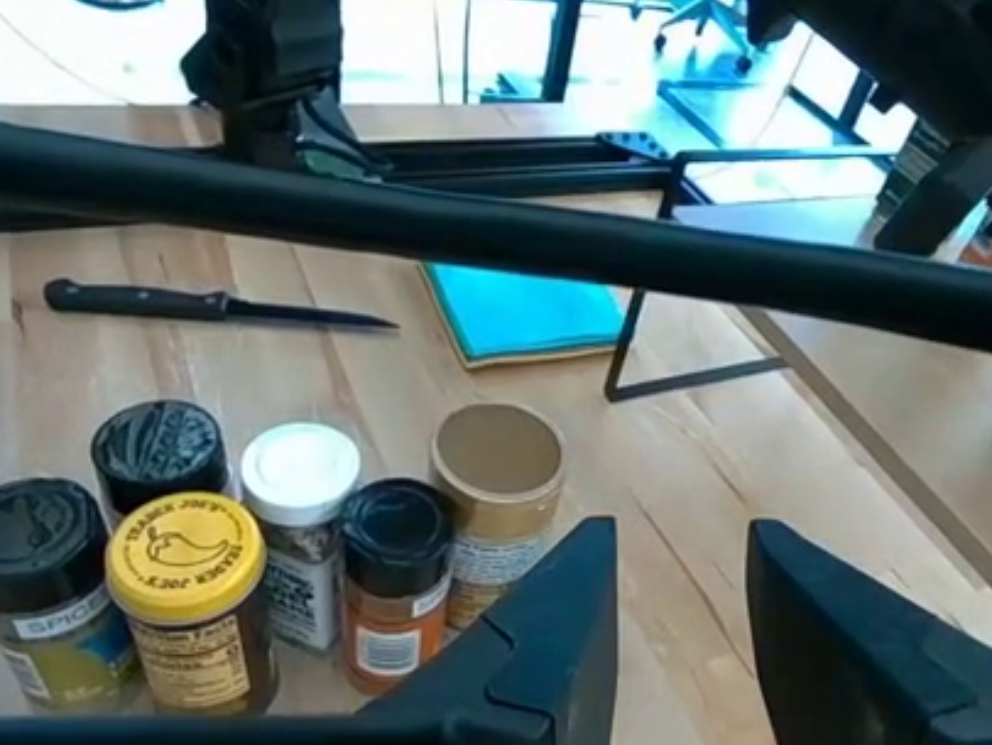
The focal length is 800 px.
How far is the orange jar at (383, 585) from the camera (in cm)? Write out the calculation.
Physical size: about 3.9 cm
Opposite edges: (344, 585), (447, 585)
Size in the image = 447 - 344 = 103 px
Depth = focal length * physical size / size in the image = 800 * 3.9 / 103 = 30.3 cm
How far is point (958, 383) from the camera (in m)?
0.386
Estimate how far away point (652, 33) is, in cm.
353.5
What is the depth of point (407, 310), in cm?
56.6
